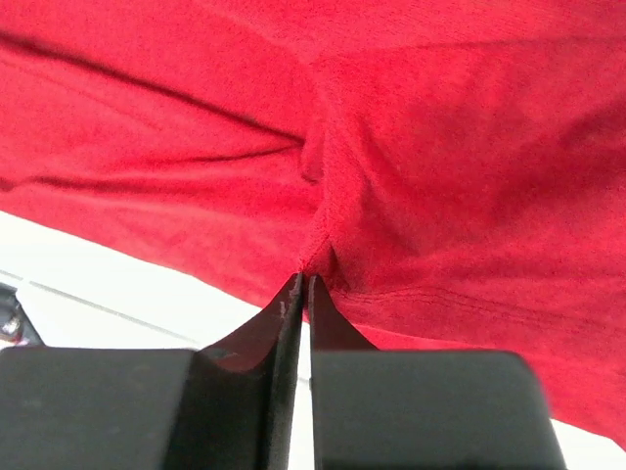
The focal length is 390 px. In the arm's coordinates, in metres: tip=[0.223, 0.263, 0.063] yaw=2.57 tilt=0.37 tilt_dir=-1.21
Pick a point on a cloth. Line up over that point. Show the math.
Cloth: pixel (423, 154)
Where the gripper would land: (328, 237)
Offset right in the image ≈ 0.033 m
Offset up in the image ≈ 0.037 m
Image right, in the arm's axes = (cos(yaw), sin(yaw)) = (cos(2.57), sin(2.57)) = (-0.841, 0.541)
Image up, in the arm's axes = (-sin(yaw), cos(yaw)) = (-0.541, -0.841)
Move = offset right × image right + offset up × image up = 0.033 × (-0.841, 0.541) + 0.037 × (-0.541, -0.841) = (-0.048, -0.013) m
New position = tip + move = (0.223, 0.263) + (-0.048, -0.013) = (0.175, 0.250) m
Distance to move = √((-0.048)² + (-0.013)²) = 0.050 m
Lined up before the move (within 0.02 m)? 0.050 ≥ 0.02, so no
